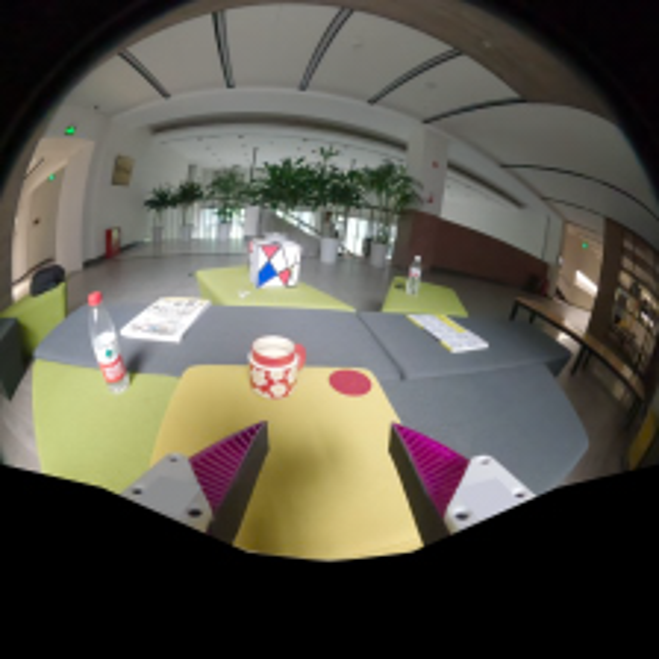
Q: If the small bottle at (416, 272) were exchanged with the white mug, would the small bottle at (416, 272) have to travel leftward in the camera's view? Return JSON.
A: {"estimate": "yes"}
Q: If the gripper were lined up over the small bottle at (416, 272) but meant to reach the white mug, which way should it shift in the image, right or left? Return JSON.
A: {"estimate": "left"}
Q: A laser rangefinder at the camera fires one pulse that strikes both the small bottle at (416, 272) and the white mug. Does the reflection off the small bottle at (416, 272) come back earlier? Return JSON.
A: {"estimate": "no"}
